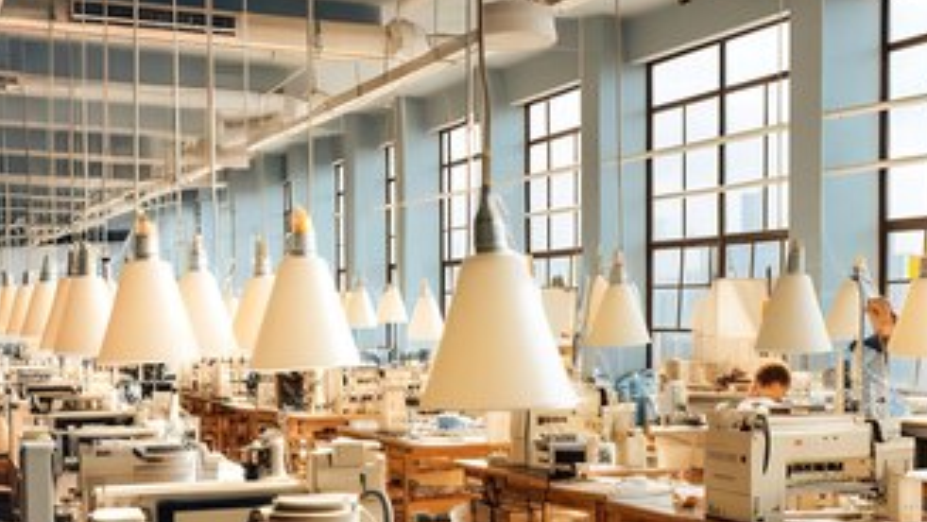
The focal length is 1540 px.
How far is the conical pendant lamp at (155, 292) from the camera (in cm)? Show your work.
Edge pixels: (148, 218), (109, 366)
Actual span: about 38.0 cm
Span in the image = sqrt((148 - 109)^2 + (366 - 218)^2) = 153 px
Distance = focal length * actual span / span in the image = 1540 * 38.0 / 153 = 382.5 cm
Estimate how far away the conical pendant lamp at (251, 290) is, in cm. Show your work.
Edge pixels: (267, 247), (237, 350)
Actual span: about 31.9 cm
Span in the image = sqrt((267 - 237)^2 + (350 - 247)^2) = 107 px
Distance = focal length * actual span / span in the image = 1540 * 31.9 / 107 = 459.1 cm
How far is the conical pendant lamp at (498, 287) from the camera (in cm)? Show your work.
Edge pixels: (489, 188), (423, 409)
Actual span: about 36.3 cm
Span in the image = sqrt((489 - 423)^2 + (409 - 188)^2) = 231 px
Distance = focal length * actual span / span in the image = 1540 * 36.3 / 231 = 242.0 cm
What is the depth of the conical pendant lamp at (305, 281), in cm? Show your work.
Edge pixels: (303, 209), (303, 373)
Actual span: about 36.0 cm
Span in the image = 373 - 209 = 164 px
Distance = focal length * actual span / span in the image = 1540 * 36.0 / 164 = 338.0 cm
